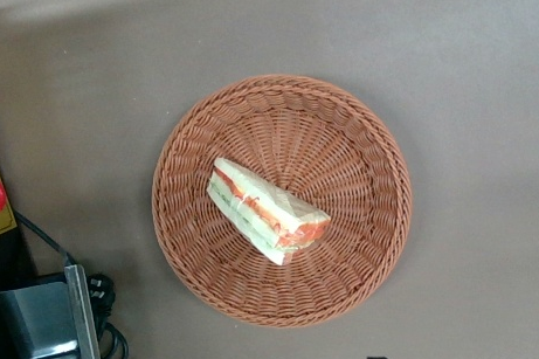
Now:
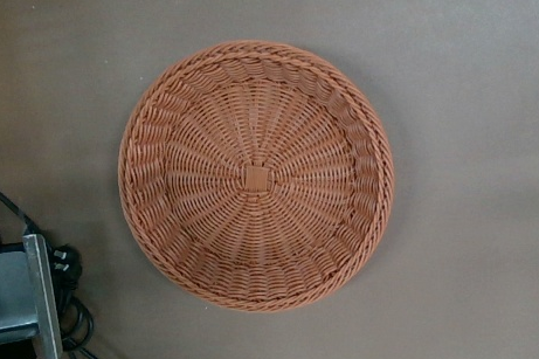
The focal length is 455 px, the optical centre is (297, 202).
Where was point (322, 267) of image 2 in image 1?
[346, 281]
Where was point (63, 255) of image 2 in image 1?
[99, 283]
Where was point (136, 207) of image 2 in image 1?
[169, 234]
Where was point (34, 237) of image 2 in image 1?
[75, 268]
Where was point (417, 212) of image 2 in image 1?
[433, 224]
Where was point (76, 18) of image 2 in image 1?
[105, 60]
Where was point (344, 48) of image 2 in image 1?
[357, 76]
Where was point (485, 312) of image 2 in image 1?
[501, 316]
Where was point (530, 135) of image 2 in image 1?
[533, 147]
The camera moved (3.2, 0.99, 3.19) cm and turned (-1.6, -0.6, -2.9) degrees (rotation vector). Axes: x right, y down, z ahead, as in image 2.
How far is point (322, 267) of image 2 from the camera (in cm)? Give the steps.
In image 1: (346, 281)
Lens distortion: small
With the camera's turn undone = (346, 281) rotated by (1.6, 0.6, 2.9) degrees = (347, 271)
Parallax in x = 347 - 322 = 25 px
Pixels from centre = 347 - 297 = 50 px
Depth = (focal length × move right - pixels from centre × move ahead) / parallax = (455 × 3.2 - 50 × 3.19) / 25 = (1456 - 159.5) / 25 = 1296.5 / 25 = 51.9 cm
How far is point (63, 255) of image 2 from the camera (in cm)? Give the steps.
In image 1: (99, 283)
Lens distortion: small
With the camera's turn undone = (99, 283) rotated by (1.6, 0.6, 2.9) degrees = (102, 260)
Parallax in x = 102 - 63 = 39 px
Pixels from centre = 102 - 297 = -195 px
Depth = (focal length × move right - pixels from centre × move ahead) / parallax = (455 × 3.2 - (-195) × 3.19) / 39 = (1456 - (-622.05)) / 39 = 2078.05 / 39 = 53.3 cm
